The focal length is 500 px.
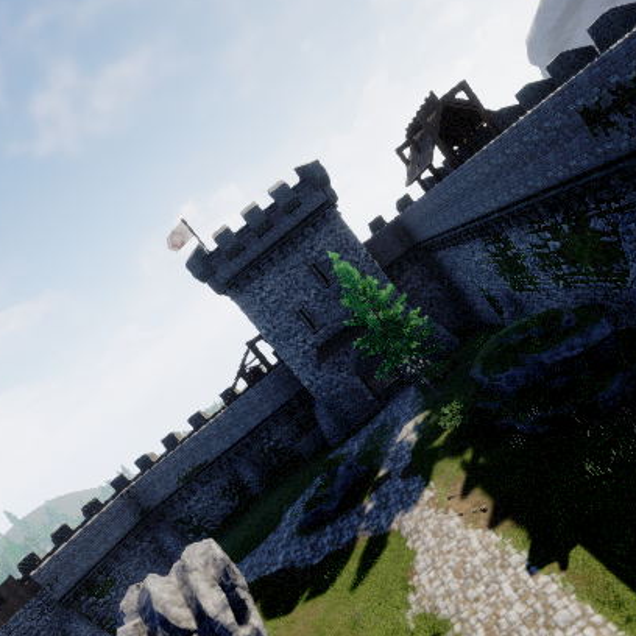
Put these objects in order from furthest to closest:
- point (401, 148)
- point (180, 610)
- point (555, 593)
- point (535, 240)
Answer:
point (401, 148), point (535, 240), point (180, 610), point (555, 593)

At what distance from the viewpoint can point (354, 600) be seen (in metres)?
17.9

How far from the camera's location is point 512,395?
68.3 ft

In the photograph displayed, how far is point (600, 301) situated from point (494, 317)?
1460 cm

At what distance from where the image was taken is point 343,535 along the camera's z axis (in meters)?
22.9

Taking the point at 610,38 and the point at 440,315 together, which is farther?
the point at 440,315

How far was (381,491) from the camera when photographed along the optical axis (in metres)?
24.1

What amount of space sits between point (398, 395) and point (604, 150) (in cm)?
2470

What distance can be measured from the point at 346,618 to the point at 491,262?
2076cm

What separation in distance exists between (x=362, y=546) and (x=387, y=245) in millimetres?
24251

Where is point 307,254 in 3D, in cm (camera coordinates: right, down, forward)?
(-60, -452, 3673)

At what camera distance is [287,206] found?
35627mm

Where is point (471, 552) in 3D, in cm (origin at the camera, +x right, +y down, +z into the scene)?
(513, 780, 1579)

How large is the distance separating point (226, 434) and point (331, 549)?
63.7ft

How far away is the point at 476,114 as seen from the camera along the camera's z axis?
26964mm

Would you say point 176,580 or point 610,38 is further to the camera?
point 610,38

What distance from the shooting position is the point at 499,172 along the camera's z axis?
2057cm

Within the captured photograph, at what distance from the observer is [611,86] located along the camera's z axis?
12.7 m

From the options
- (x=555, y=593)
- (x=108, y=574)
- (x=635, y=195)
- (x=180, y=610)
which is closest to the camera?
(x=555, y=593)

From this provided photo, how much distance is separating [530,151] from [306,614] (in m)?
19.4

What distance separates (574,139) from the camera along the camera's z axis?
601 inches

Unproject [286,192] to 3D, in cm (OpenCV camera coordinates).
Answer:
(-208, -863, 3548)

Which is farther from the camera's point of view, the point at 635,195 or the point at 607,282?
the point at 607,282
